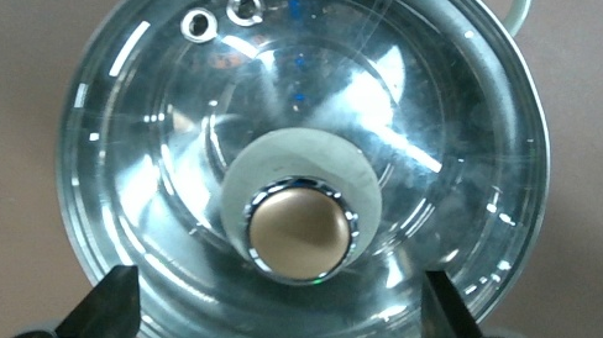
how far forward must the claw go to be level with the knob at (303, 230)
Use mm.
13
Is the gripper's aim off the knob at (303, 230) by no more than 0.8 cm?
no
